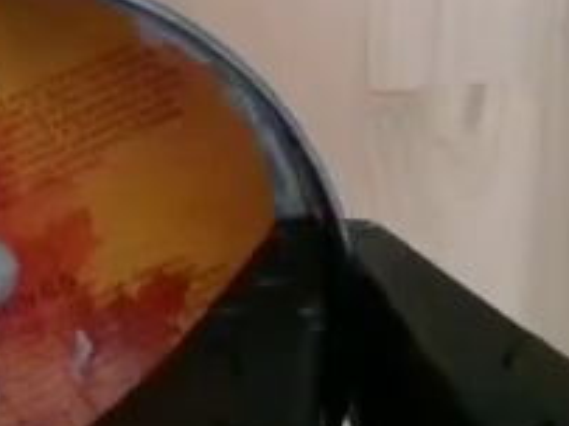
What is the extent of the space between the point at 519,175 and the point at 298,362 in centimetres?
13.6

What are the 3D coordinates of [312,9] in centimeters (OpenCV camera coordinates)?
(0.5, -3.9, 17.3)

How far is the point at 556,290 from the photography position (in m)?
0.209

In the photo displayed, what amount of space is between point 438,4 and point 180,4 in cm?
5.2

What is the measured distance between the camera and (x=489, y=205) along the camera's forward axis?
0.198 m

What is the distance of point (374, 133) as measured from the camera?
0.605 feet

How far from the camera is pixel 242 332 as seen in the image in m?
0.076

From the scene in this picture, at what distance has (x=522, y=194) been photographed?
199 mm

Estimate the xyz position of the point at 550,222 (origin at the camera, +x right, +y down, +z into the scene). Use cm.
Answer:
(5.8, 0.2, 20.4)

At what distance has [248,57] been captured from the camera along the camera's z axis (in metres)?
0.172

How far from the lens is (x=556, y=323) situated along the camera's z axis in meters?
0.212

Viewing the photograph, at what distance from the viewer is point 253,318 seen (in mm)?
79

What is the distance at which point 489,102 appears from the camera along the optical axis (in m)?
0.190

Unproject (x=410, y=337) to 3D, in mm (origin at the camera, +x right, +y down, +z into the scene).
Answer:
(10, 10, 75)
